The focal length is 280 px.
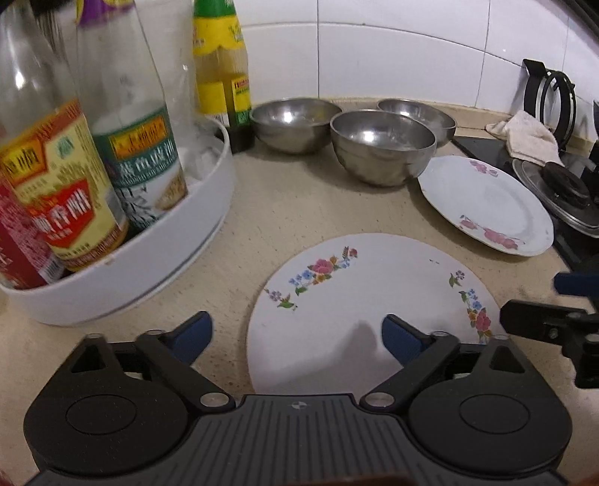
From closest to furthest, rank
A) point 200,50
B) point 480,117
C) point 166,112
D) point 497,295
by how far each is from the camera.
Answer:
point 166,112 → point 497,295 → point 200,50 → point 480,117

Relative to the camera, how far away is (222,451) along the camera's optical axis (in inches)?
1.69

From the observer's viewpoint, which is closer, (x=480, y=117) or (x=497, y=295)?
(x=497, y=295)

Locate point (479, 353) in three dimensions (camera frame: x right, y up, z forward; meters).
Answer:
(0.063, -0.035, 0.078)

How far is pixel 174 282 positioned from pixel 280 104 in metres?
0.273

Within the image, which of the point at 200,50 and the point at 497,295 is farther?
the point at 200,50

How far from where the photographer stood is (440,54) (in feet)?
1.129

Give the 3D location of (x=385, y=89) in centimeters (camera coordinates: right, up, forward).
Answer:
(14.4, 27.1, 39.1)

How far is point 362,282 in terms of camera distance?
0.196 metres

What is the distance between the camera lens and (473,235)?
0.695 feet

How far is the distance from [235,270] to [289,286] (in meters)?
0.053

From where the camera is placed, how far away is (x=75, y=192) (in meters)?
0.120

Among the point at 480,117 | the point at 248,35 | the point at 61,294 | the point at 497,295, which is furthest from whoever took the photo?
the point at 480,117

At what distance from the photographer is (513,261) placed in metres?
0.211

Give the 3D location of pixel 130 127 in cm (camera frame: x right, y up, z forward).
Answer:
(-10.9, 8.0, 14.2)

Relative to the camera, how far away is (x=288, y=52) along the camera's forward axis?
0.326 metres

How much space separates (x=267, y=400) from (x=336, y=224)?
0.663 ft

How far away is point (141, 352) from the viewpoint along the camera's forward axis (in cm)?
7.9

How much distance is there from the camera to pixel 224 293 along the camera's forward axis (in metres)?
0.200

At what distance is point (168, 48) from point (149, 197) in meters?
0.143

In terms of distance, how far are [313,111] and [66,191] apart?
1.045ft

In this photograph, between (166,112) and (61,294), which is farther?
(166,112)

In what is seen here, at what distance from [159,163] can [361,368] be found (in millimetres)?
193
